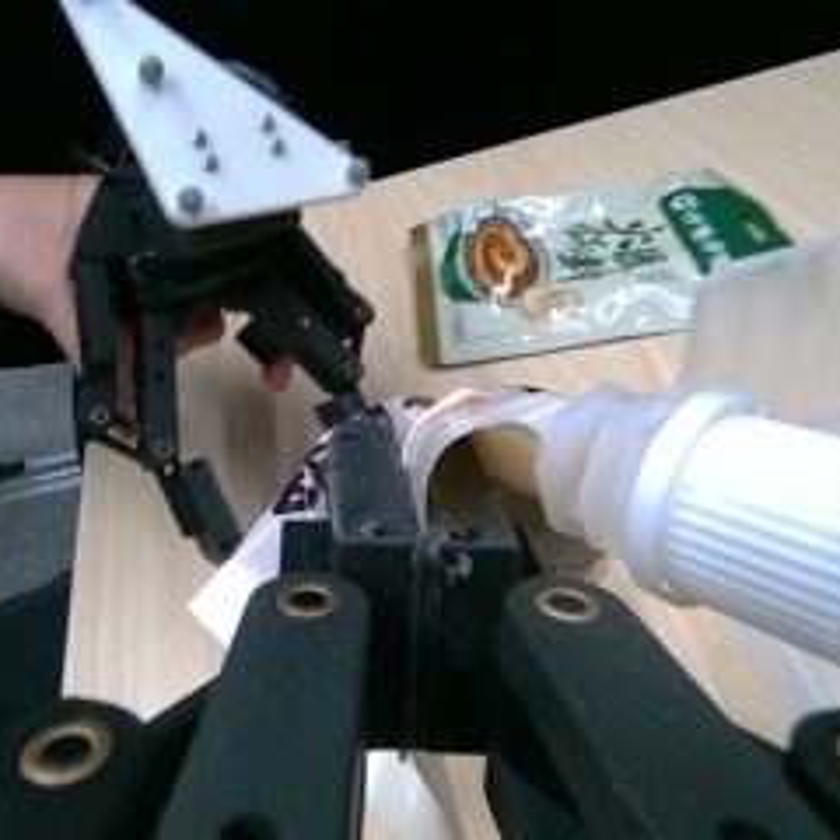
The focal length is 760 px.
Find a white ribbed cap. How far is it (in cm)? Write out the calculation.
Pixel: (789, 516)
Edges: (752, 626), (816, 433)
Span in pixels = √((816 - 752)² + (626 - 433)²) = 203 px
Real span ≈ 2.1 cm
Depth = focal length × real span / span in pixels = 760 × 2.1 / 203 = 7.9 cm
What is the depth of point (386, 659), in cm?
8.0
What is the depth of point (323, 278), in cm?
27.1
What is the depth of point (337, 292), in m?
0.273
